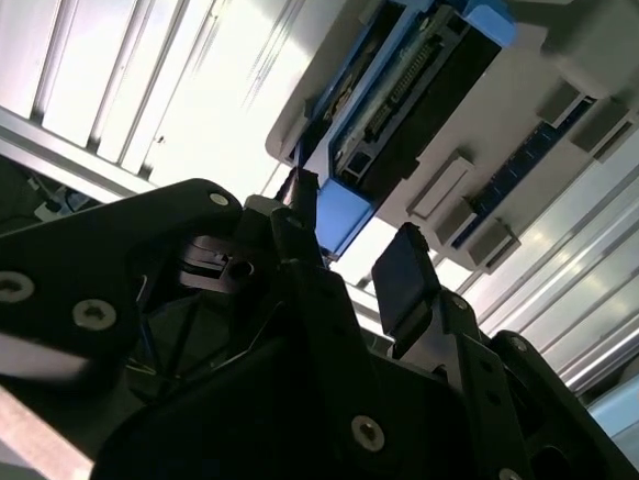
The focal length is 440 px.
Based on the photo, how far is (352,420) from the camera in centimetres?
6.6

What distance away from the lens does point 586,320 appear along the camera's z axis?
406mm

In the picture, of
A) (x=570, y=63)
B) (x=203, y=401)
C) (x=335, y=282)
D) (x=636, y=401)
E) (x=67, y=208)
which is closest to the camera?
(x=203, y=401)

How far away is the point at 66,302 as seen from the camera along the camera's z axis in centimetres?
6.7

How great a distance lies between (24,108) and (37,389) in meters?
0.311

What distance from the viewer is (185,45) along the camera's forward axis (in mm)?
282

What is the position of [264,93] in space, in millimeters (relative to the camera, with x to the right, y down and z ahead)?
(-38, -100, 299)

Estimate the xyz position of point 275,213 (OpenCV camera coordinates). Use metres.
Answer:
(-0.012, -0.007, 0.119)

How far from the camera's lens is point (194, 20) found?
0.902ft

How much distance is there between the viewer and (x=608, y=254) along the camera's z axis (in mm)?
368

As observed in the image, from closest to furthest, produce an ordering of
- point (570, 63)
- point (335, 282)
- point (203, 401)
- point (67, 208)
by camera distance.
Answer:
point (203, 401) < point (335, 282) < point (570, 63) < point (67, 208)

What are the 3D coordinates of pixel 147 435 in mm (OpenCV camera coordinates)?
(-24, 27, 59)

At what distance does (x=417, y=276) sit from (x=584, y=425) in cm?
5.7

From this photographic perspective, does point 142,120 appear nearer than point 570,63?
No

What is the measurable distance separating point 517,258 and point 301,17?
0.844 ft

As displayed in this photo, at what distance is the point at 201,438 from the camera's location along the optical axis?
62 mm

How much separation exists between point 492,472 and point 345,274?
0.309 m

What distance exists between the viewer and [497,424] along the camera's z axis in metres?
0.079

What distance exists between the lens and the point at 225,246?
10.6 cm

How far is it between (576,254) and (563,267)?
1.5 centimetres

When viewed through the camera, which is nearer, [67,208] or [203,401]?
[203,401]

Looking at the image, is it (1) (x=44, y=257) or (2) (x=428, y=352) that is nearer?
(1) (x=44, y=257)
